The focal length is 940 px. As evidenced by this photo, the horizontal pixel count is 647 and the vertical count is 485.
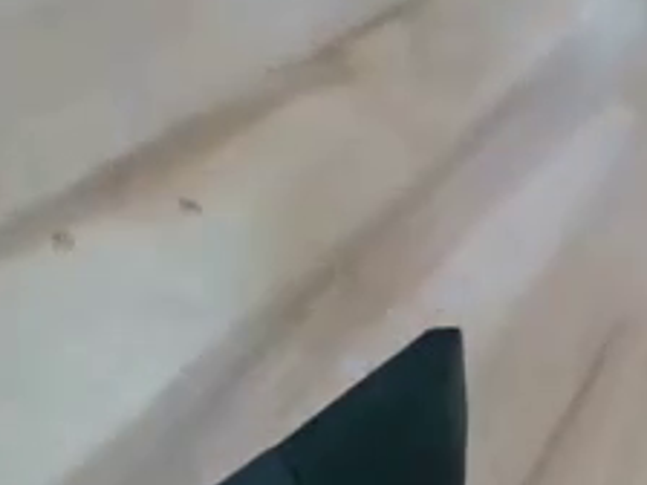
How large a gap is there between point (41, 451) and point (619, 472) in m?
0.130

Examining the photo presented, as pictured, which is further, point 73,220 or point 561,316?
point 561,316

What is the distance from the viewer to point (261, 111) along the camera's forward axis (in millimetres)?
257

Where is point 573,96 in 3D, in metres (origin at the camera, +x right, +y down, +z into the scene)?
(0.090, -0.053, 0.329)

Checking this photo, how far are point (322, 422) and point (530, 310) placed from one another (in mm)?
176

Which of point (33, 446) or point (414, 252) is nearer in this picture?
point (33, 446)

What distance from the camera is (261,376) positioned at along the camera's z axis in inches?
8.06

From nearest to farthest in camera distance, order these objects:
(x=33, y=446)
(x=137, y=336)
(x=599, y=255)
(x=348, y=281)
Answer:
1. (x=33, y=446)
2. (x=137, y=336)
3. (x=348, y=281)
4. (x=599, y=255)

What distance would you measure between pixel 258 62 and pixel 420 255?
0.073 meters

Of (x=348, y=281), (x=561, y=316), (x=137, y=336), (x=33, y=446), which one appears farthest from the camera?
(x=561, y=316)

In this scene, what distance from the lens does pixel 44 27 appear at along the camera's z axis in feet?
0.806

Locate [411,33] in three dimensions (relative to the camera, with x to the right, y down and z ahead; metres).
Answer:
(0.030, -0.070, 0.311)

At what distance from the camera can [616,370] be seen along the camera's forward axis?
9.72 inches

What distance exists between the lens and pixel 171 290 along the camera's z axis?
0.691 feet

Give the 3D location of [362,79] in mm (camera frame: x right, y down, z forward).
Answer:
(12, -49, 285)

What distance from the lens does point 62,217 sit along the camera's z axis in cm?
21.2

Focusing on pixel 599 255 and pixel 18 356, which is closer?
pixel 18 356

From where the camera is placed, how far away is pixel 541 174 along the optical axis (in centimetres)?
29.0

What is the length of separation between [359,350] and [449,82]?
0.118 m

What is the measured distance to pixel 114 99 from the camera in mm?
239

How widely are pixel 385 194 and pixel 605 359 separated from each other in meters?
0.075

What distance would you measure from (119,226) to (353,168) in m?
0.068

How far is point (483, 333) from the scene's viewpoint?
0.778ft
